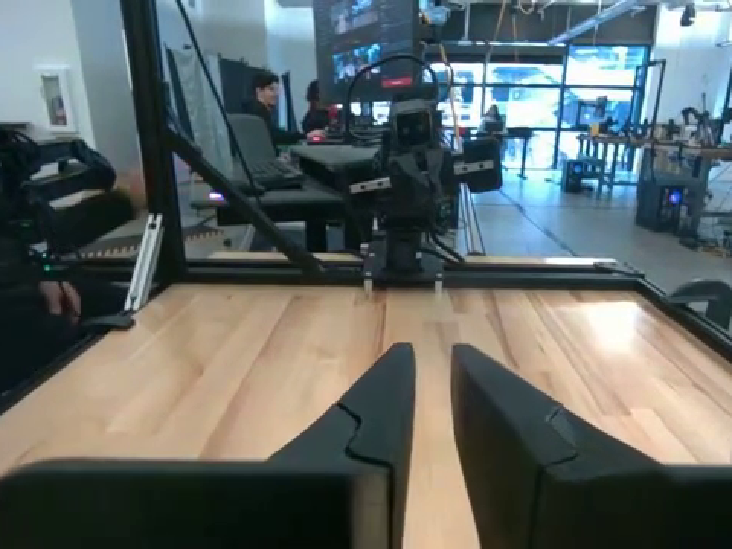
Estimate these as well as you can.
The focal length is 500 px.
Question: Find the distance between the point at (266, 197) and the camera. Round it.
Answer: 114 centimeters

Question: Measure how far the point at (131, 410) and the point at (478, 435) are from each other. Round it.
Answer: 45 centimeters

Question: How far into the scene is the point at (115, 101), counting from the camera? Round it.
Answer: 442 centimeters

